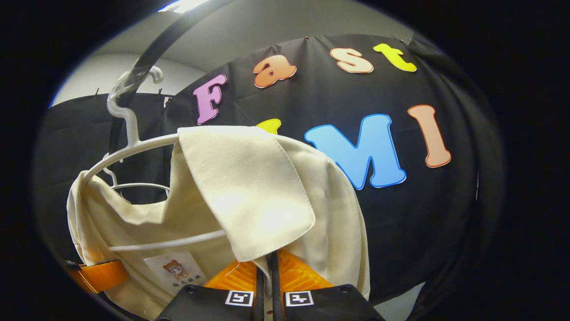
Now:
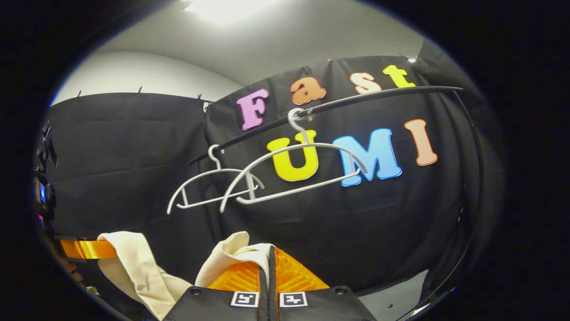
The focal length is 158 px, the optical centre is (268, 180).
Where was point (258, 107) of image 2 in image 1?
[214, 96]
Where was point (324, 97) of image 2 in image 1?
[295, 76]
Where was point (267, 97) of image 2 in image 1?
[225, 83]
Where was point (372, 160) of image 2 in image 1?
[364, 159]
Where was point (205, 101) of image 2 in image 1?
[165, 96]
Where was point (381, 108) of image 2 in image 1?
[374, 89]
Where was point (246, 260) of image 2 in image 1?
on the gripper
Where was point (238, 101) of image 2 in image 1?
[195, 92]
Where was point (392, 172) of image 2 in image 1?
[392, 177]
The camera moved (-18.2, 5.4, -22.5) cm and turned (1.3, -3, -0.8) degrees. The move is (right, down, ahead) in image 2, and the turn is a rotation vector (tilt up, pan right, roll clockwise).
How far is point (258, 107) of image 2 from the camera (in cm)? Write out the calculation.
Match in image 1: (214, 96)
Lens distortion: too large to triangulate
Depth ≈ 96.9 cm
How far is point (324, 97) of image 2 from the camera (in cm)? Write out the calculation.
Match in image 1: (295, 76)
Lens distortion: too large to triangulate
Depth ≈ 77.7 cm
